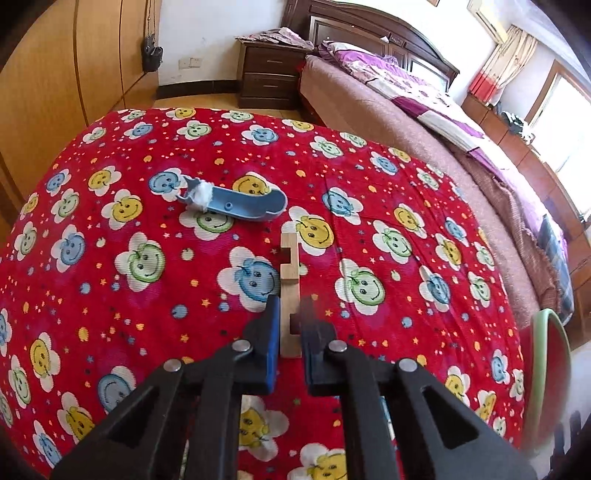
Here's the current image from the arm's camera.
- distance the white wad at <202, 192> and the spot at <163, 327>
(in centimetres) Roughly is fine.
- Approximately 9 centimetres
- Give me the depth of the spot at <200, 376>. (in centimetres) Roughly is fine.
- Approximately 6 centimetres
- the depth at the white wad at <202, 192>? (in centimetres) Roughly is fine.
- Approximately 14 centimetres
- Find how much deeper the spot at <429, 274> is than the spot at <163, 327> in this image. (in centimetres) Roughly is fine.
- Approximately 6 centimetres
- the depth at the spot at <190, 266>? (in centimetres) Roughly is fine.
- Approximately 13 centimetres
- How do the spot at <461, 249> and the spot at <222, 82> compare, which is closer to the camera?
- The spot at <461, 249>
- How far is the spot at <364, 333> from where the picture was taken? (in centimetres) Roughly is fine.
- Approximately 13 centimetres
